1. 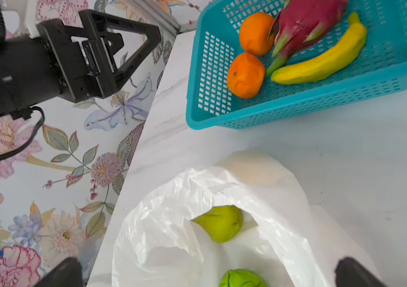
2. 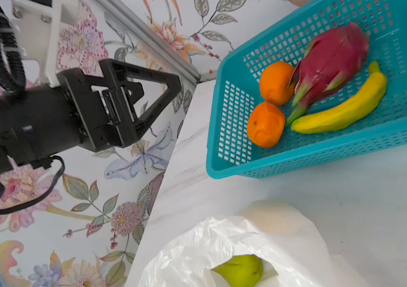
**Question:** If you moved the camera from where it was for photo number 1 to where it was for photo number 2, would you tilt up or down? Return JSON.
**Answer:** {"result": "up"}

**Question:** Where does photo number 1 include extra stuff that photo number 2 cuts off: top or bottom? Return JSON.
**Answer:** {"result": "bottom"}

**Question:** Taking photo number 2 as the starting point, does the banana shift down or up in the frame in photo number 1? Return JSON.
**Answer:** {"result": "up"}

